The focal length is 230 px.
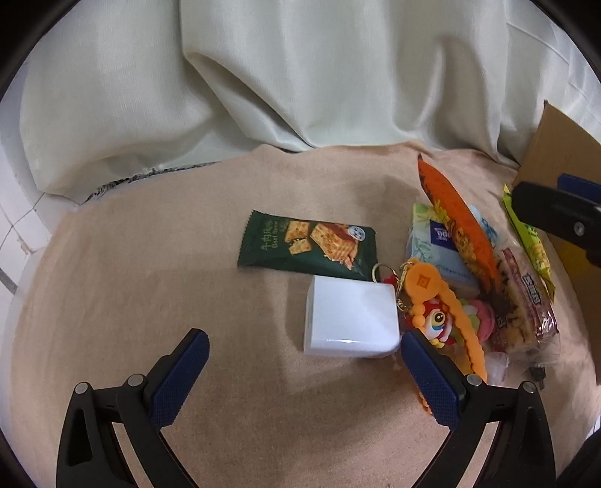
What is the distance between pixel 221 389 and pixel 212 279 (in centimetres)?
7.5

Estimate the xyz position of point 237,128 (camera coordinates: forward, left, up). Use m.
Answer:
(0.246, 0.086, 0.168)

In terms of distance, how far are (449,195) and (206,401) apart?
20.3 centimetres

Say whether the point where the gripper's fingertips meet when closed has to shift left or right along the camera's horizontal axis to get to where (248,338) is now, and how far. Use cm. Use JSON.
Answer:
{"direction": "left", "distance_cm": 3.3}

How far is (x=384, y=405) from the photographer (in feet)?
0.331

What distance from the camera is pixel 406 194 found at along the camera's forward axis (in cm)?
20.8

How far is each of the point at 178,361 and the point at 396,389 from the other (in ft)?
0.358

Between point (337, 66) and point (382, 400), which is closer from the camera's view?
point (382, 400)

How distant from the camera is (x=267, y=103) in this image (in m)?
0.208

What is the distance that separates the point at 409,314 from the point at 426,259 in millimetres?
40

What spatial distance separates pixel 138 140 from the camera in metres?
0.196

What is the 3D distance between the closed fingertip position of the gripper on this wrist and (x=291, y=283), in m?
0.029

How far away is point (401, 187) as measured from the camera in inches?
8.43

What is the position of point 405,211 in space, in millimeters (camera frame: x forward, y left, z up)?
(192, -91, 47)

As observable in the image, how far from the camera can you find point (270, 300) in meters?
0.141

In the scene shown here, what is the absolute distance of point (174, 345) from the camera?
0.401ft

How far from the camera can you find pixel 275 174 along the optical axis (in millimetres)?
227

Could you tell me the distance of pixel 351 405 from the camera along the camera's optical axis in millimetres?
103

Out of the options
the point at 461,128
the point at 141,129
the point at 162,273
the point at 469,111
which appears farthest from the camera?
the point at 461,128

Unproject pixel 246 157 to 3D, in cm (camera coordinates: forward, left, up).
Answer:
(25.2, 7.1, 12.7)

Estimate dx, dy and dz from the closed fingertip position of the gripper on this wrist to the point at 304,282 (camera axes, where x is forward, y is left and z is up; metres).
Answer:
(0.019, 0.000, 0.022)

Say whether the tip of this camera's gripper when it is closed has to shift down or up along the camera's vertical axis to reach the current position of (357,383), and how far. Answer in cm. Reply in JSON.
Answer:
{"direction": "down", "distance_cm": 3.0}

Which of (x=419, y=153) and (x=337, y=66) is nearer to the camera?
(x=337, y=66)

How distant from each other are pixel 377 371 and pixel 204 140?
12.92 inches

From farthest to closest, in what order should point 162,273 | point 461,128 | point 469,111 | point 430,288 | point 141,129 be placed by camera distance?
point 461,128, point 469,111, point 141,129, point 162,273, point 430,288

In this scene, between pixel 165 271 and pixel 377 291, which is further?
pixel 165 271

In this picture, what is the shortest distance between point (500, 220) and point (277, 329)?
10.28 inches
